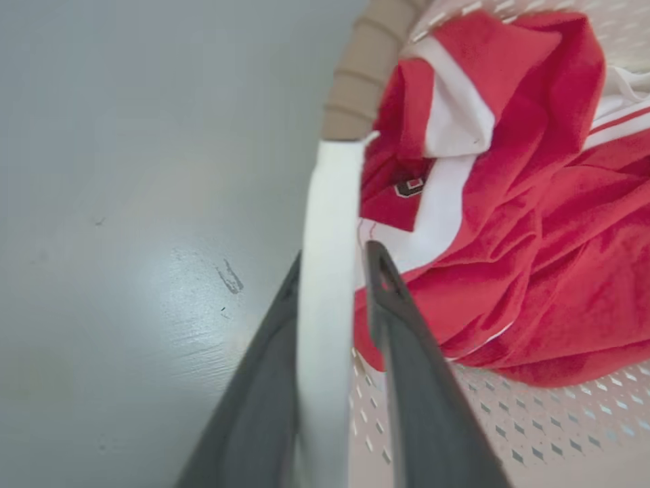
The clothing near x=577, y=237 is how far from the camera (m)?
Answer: 0.160m
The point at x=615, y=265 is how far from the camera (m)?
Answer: 0.171m
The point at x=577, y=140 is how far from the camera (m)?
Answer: 0.122m
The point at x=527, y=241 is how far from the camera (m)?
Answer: 0.146m
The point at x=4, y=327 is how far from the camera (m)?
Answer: 0.205m
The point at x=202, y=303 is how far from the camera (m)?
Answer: 0.221m
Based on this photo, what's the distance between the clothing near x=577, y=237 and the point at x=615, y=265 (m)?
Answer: 0.035m
